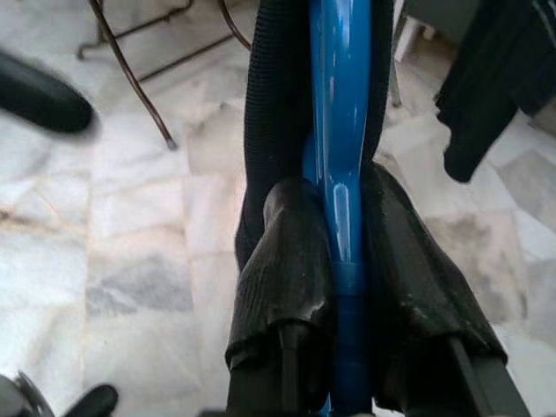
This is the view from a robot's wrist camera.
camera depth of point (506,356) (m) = 0.066
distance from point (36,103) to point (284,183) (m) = 0.120
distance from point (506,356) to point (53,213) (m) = 1.084
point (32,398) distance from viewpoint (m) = 0.425
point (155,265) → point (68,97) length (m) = 0.788
